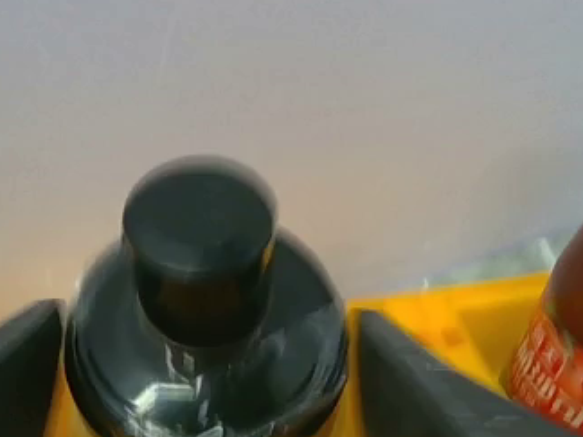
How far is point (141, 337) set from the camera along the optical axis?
11.4 cm

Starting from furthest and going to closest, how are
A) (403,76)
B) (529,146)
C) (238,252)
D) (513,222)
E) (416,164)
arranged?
1. (513,222)
2. (529,146)
3. (416,164)
4. (403,76)
5. (238,252)

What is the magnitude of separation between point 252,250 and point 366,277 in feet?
0.721

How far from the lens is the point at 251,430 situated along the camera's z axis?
0.112 metres

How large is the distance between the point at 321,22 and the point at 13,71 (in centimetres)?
9.4

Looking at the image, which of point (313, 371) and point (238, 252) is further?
point (313, 371)

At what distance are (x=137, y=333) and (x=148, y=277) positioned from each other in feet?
0.059

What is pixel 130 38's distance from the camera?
0.199 meters

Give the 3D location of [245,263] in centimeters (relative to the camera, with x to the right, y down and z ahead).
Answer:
(-0.7, 0.6, 9.9)

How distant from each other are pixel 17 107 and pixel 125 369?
0.114m

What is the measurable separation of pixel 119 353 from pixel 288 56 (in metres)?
0.136

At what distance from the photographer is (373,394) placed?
12.9cm

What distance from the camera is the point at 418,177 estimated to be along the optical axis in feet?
0.950

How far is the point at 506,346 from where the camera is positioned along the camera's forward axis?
0.260m

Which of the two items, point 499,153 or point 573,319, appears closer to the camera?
point 573,319

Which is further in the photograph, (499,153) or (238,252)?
(499,153)

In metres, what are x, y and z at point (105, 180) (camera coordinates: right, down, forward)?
(-0.061, -0.012, 0.227)

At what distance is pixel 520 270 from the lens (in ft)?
1.107

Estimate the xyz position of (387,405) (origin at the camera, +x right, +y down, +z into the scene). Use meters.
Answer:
(0.016, 0.031, 0.117)

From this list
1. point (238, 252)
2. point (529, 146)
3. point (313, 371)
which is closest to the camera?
point (238, 252)

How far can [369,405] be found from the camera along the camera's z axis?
13.3 centimetres

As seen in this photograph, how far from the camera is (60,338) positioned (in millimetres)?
140

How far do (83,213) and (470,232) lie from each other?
0.589 feet
